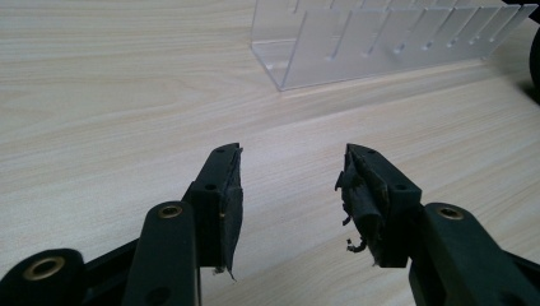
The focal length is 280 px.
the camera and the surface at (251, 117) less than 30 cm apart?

yes

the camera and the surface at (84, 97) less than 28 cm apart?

yes

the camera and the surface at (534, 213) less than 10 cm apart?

no

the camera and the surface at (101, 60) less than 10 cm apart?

no

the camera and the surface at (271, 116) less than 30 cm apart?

yes

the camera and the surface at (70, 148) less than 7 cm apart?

no

